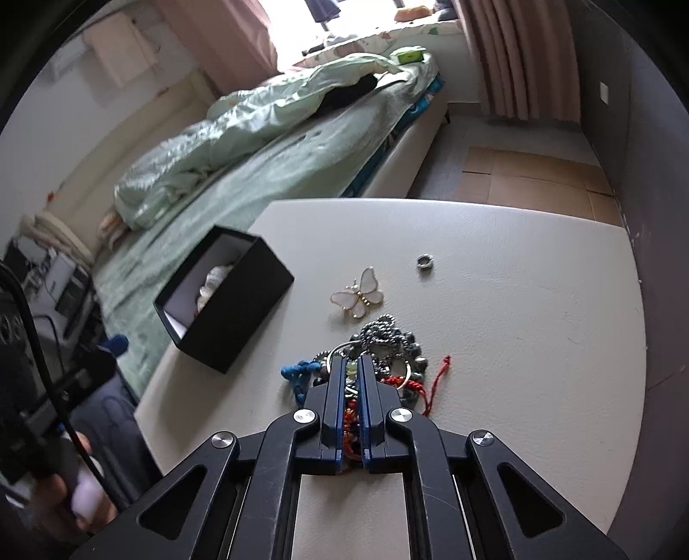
> From the camera's point of view, how much farther is the spot at 318,333 than the white table seen at 517,328?
6.0 centimetres
> How far back from the lens is the butterfly brooch seen at 358,298?
20.3 centimetres
> what's the gap in depth from the spot at 529,315 to the spot at 123,253
60.8 centimetres
